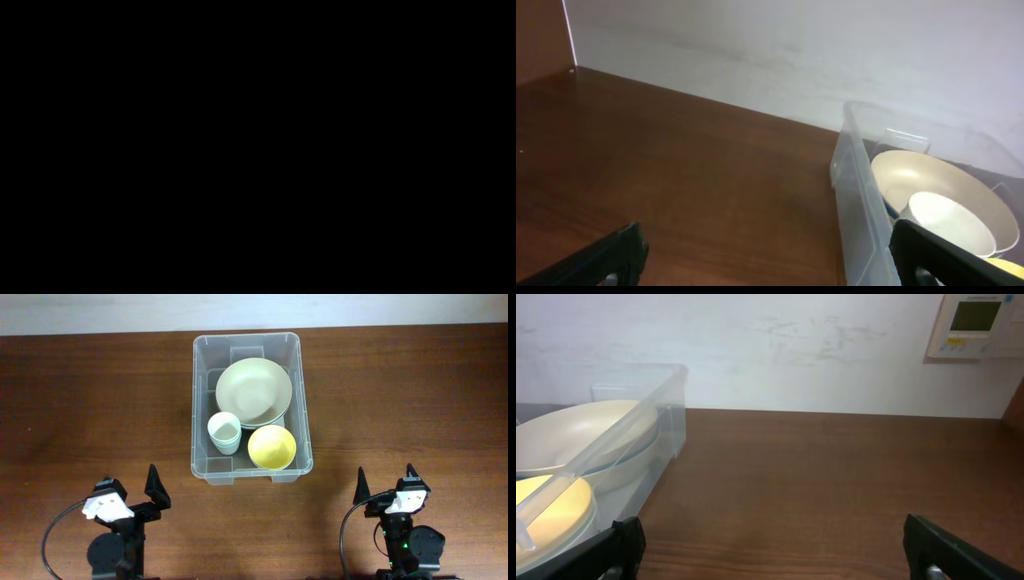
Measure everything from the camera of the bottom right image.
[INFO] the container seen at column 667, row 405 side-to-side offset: left by 0.146 m
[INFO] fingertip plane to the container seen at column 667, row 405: 0.279 m
